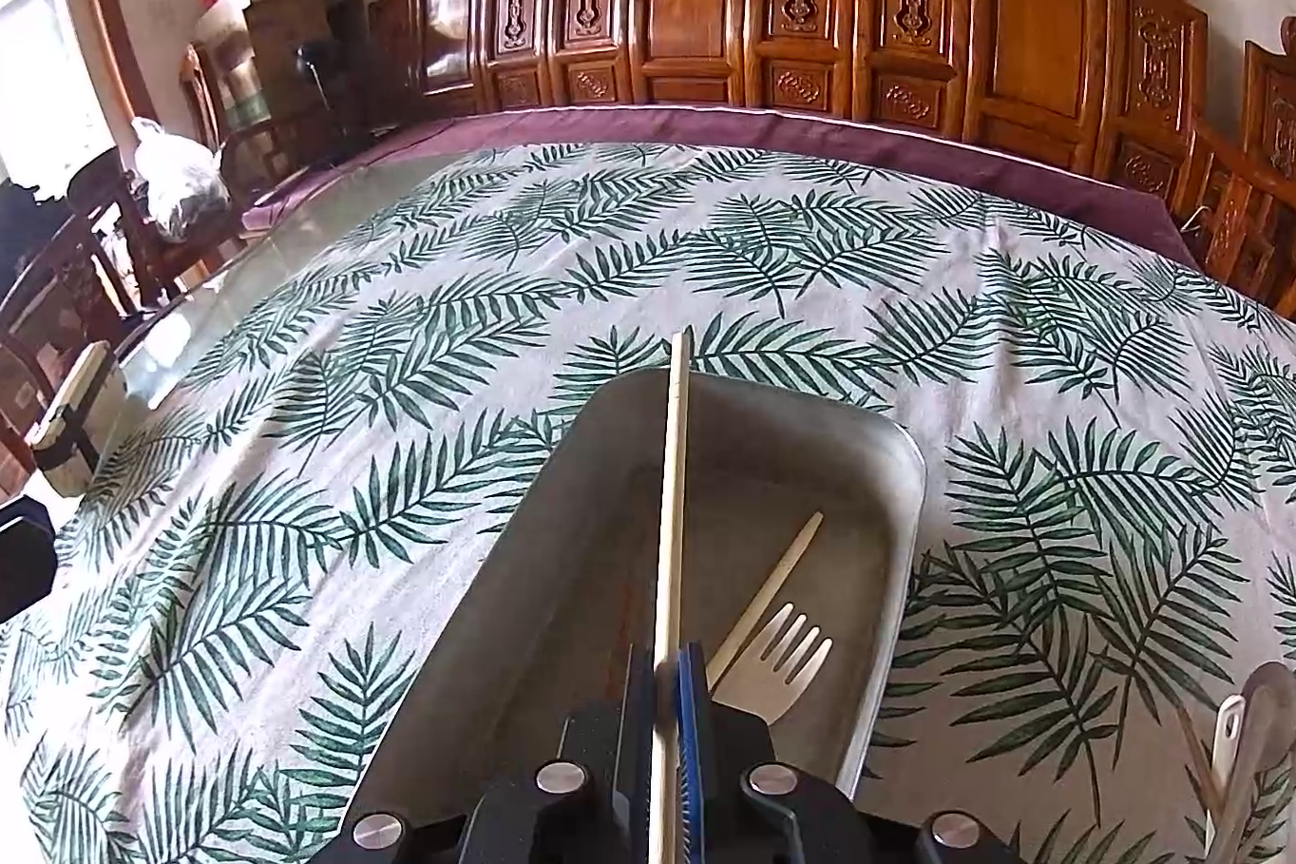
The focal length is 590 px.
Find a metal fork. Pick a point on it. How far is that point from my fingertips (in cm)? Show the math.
Where the fingertips would meet: at (669, 682), depth ≈ 12.9 cm
Metal fork: at (775, 669), depth ≈ 18.7 cm
Forward = object depth - fingertip depth = 18.7 - 12.9 = 5.8 cm
Right of the fingertips ≈ 3.6 cm
Down from the fingertips ≈ 1.3 cm
Straight-line distance = √(forward² + right² + down²) = √(5.8² + 3.6² + 1.3²) = 6.9 cm
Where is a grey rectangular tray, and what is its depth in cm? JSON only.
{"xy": [538, 635], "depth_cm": 21.1}
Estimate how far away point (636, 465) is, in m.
0.244
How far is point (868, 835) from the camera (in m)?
0.066
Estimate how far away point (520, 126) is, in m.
1.039
